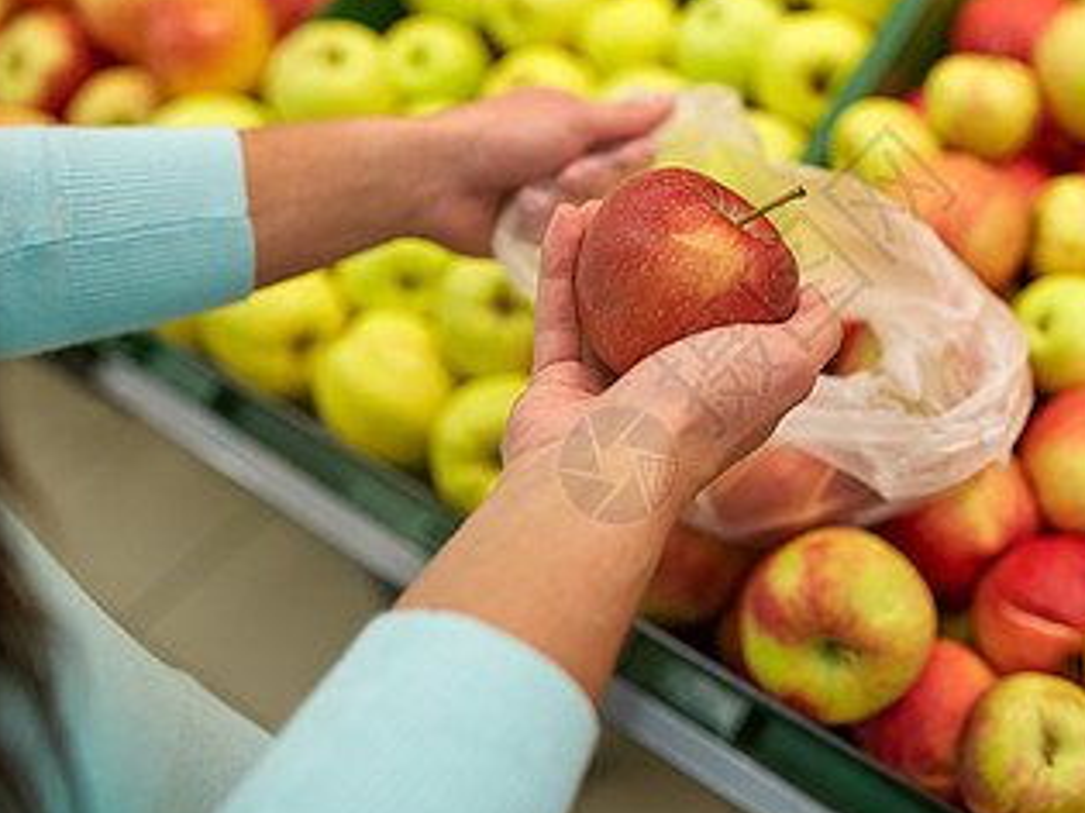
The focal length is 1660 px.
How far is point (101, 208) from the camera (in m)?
0.66
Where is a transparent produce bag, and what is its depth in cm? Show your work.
Pixel: (869, 280)
Opposite edges: (663, 129), (959, 480)
Size in the image = √((959 − 663)² + (480 − 129)²) = 459 px
Physical size ≈ 19.4 cm
Depth = focal length × physical size / size in the image = 1660 × 19.4 / 459 = 70.2 cm
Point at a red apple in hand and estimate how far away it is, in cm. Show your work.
Pixel: (676, 266)
Opposite edges: (576, 291), (783, 239)
Size in the image = √((783 − 576)² + (291 − 239)²) = 213 px
Physical size ≈ 7.4 cm
Depth = focal length × physical size / size in the image = 1660 × 7.4 / 213 = 57.7 cm
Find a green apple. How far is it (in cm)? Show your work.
Pixel: (384, 387)
Opposite edges: (373, 311), (390, 463)
Size in the image = √((390 − 373)² + (463 − 311)²) = 153 px
Physical size ≈ 7.6 cm
Depth = focal length × physical size / size in the image = 1660 × 7.6 / 153 = 82.5 cm
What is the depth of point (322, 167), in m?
0.71
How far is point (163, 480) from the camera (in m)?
1.05
